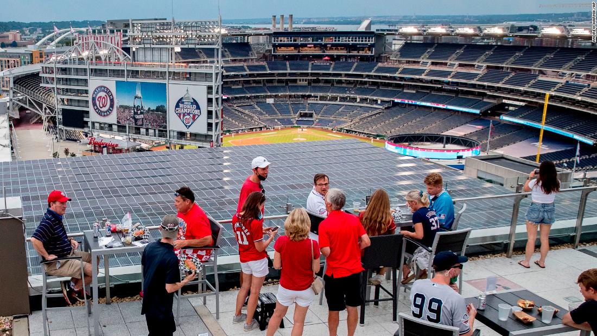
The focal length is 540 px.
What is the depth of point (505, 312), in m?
6.031
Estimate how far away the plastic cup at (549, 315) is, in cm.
599.2
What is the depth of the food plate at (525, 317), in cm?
603.5
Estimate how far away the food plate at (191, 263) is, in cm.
712.5
